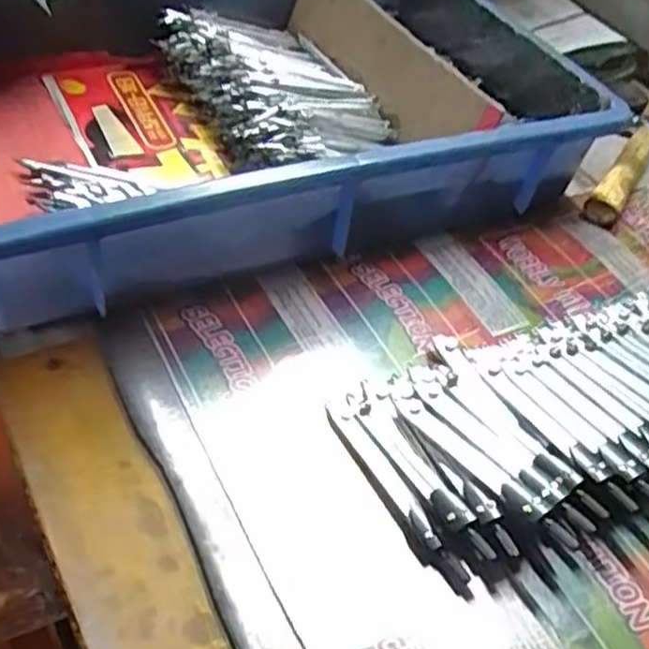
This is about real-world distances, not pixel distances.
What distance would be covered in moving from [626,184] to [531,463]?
0.288 meters

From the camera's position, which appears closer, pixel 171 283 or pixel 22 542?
pixel 171 283

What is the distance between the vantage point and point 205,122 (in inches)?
21.62

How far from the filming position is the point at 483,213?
20.32 inches

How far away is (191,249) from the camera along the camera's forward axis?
1.316 ft

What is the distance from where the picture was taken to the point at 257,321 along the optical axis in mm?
430

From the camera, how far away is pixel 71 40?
1.845 ft

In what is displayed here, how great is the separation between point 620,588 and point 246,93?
37.5 cm

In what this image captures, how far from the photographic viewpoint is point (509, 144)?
1.500 ft

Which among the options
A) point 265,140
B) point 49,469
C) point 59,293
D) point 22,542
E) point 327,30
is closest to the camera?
point 49,469

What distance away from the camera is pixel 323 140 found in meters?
0.477

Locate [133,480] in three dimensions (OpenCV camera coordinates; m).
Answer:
(-0.090, 0.074, 0.344)

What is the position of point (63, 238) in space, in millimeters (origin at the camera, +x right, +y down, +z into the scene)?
(-122, -40, 345)

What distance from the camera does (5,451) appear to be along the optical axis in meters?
0.571

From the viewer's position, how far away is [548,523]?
1.052 feet

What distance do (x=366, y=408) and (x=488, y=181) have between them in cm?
19.0

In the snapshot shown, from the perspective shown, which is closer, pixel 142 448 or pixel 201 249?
pixel 142 448

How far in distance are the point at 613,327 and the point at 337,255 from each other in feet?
0.565

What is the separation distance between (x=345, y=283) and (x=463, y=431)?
0.135 meters

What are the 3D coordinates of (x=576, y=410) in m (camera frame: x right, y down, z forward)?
(0.130, 0.045, 0.380)

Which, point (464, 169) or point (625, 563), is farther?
point (464, 169)

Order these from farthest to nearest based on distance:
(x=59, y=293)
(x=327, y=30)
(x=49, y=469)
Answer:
(x=327, y=30) → (x=59, y=293) → (x=49, y=469)

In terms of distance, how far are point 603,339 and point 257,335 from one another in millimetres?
201
